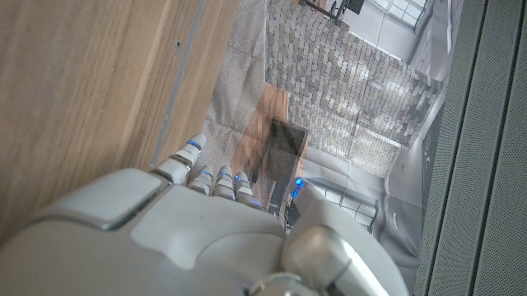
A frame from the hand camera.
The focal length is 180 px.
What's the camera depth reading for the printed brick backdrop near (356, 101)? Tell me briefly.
Somewhere near 63.6 cm.

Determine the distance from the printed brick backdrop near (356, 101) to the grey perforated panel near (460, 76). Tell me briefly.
About 127.2 cm, straight-line.

